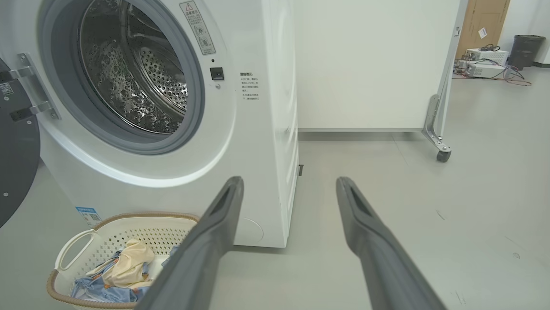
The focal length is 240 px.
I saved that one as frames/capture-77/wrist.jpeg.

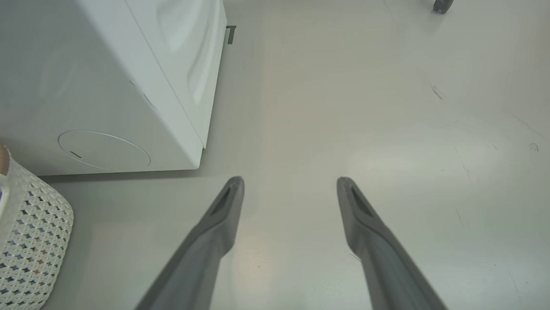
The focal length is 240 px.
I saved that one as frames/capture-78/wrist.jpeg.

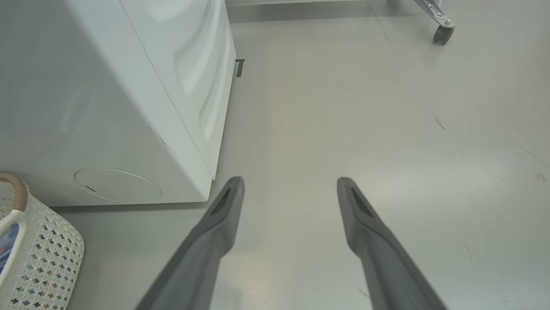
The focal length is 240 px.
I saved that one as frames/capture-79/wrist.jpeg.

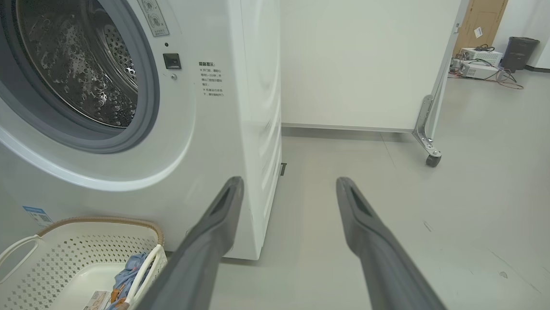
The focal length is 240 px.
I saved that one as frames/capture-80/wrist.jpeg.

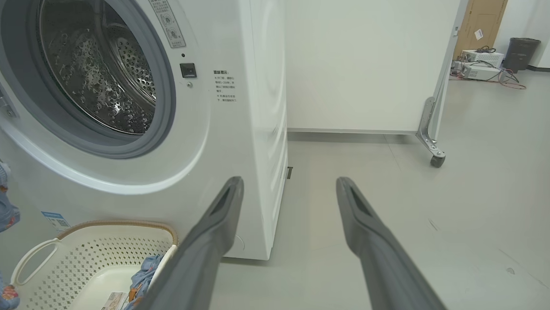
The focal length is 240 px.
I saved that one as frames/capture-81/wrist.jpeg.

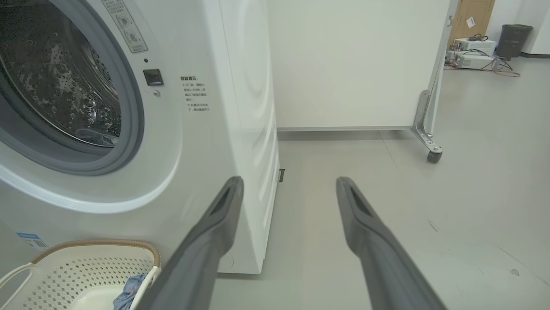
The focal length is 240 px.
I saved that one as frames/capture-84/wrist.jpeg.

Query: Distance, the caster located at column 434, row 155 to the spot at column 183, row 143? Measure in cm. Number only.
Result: 86.3
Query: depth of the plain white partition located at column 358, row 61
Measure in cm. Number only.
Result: 86.8
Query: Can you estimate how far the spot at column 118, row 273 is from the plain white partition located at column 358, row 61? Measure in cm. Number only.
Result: 95.8
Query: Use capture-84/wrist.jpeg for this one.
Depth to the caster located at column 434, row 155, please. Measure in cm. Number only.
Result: 83.6
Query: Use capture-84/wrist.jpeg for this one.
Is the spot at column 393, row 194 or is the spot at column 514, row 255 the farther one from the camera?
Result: spot at column 393, row 194
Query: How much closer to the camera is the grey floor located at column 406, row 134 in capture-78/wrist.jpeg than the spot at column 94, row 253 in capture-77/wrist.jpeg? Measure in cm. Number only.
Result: 9.7
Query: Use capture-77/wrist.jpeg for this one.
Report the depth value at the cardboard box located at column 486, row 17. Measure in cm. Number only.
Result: 243.0
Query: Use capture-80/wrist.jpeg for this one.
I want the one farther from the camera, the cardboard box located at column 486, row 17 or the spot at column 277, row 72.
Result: cardboard box located at column 486, row 17
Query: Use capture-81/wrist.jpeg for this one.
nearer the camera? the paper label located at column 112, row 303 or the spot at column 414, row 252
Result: paper label located at column 112, row 303
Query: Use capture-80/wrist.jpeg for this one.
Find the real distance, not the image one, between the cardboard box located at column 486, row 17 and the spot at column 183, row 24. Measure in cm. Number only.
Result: 333.3
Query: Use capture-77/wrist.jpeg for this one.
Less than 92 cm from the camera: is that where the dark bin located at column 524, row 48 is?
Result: No
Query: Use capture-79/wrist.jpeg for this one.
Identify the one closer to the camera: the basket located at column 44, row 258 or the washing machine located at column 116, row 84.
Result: washing machine
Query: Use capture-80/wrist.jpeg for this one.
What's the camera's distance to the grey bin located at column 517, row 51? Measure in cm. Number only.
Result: 223.6
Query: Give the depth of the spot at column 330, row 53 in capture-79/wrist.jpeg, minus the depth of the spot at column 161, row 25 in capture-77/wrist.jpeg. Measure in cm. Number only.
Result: 27.8
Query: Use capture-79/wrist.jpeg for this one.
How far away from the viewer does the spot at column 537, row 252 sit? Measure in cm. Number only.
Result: 31.6
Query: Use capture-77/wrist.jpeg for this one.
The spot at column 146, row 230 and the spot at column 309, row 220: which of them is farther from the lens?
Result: spot at column 309, row 220
